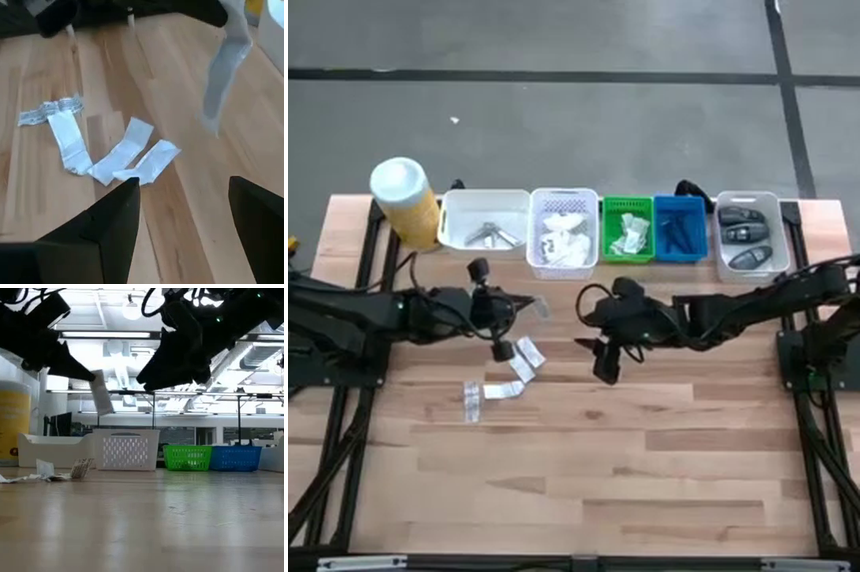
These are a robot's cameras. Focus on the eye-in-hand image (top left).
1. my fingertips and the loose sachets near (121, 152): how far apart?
About 186 mm
